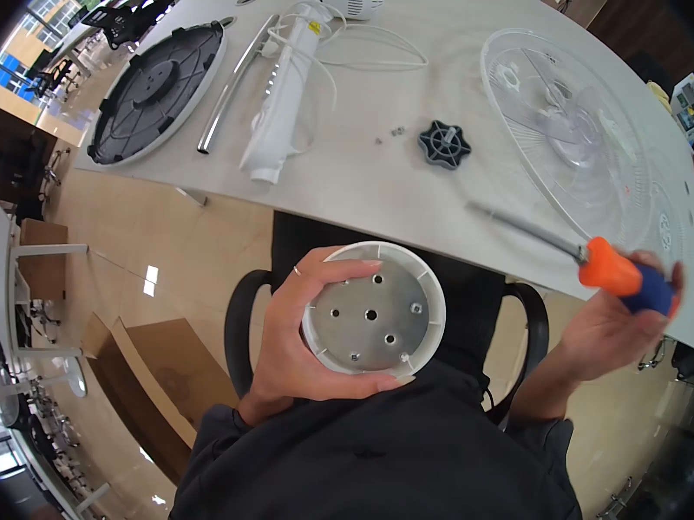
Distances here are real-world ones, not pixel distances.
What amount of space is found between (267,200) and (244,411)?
294 millimetres

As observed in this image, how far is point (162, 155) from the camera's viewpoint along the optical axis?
1.277 ft

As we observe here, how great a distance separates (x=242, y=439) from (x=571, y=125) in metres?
0.653

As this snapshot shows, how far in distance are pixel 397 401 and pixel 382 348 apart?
0.168m

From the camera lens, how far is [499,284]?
1.577ft

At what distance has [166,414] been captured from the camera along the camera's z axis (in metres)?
0.600

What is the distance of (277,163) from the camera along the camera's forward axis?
1.054ft

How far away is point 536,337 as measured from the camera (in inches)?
15.85

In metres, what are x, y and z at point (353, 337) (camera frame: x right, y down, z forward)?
(0.004, 0.057, 0.190)

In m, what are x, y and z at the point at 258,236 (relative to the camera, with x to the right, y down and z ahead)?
(-0.405, -0.109, 1.176)

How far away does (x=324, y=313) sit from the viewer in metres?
0.196

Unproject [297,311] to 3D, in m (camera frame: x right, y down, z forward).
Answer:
(-0.034, 0.035, 0.179)

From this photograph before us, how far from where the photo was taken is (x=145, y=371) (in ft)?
1.993

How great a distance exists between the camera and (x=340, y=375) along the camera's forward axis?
6.78 inches

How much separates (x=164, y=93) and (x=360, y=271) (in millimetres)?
575

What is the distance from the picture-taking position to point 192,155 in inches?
14.89

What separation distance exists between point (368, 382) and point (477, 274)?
0.362 meters
